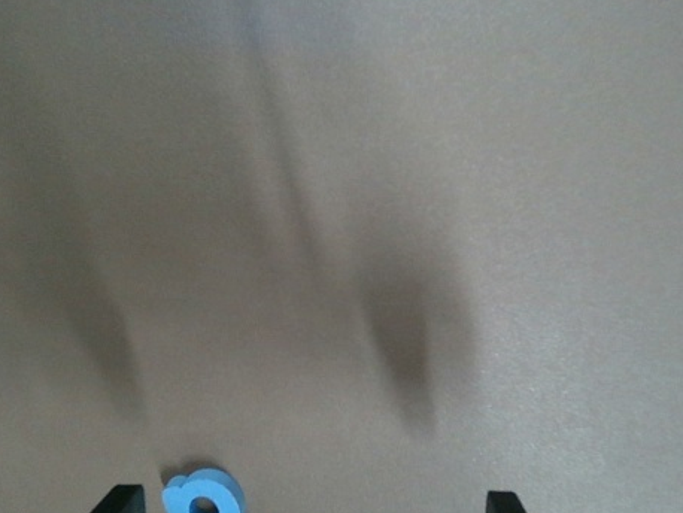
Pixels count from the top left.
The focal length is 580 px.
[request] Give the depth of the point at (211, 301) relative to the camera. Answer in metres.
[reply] Roughly 0.180 m
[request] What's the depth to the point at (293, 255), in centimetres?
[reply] Roughly 17.6 cm
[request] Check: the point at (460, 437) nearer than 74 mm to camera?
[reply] No
